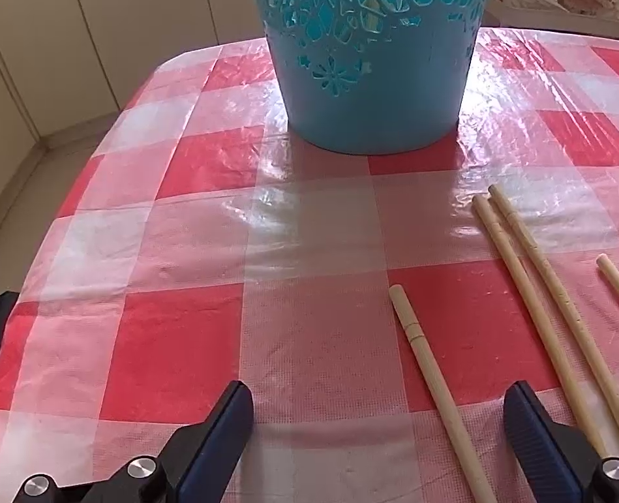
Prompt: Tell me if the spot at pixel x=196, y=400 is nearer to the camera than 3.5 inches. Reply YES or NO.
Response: NO

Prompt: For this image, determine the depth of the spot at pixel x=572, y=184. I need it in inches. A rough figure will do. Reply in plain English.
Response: Close to 7 inches.

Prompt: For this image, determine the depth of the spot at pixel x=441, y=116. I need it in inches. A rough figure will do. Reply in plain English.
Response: 7 inches, roughly.

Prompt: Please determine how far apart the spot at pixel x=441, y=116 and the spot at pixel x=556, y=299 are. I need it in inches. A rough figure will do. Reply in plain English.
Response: I'd say 4 inches.

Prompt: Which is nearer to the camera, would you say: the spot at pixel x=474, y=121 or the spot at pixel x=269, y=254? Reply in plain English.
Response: The spot at pixel x=269, y=254 is closer to the camera.

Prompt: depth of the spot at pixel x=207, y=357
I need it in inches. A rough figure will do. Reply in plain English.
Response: I'd say 5 inches.

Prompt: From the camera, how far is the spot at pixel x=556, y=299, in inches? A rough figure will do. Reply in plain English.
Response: The depth is 5 inches.

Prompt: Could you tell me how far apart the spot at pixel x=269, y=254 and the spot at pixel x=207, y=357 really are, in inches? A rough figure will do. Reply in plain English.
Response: Close to 2 inches.

